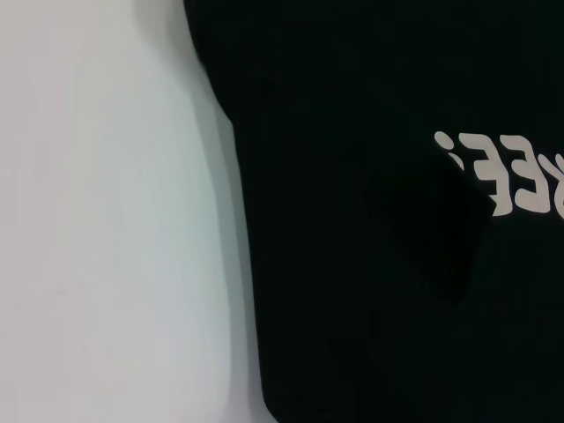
how far away is the lettering at x=503, y=173 from the camera in this shot 13.0 inches
Which is the more faraway one, pixel x=423, y=341 or pixel x=40, y=70? pixel x=423, y=341
Tell which is farther away: pixel x=387, y=102 or pixel x=538, y=170. pixel x=538, y=170
Looking at this photo, what's the depth of pixel x=417, y=196? 11.3 inches
Camera distance of pixel x=346, y=197? 10.3 inches
What's the range from the camera to pixel x=269, y=391? 8.3 inches
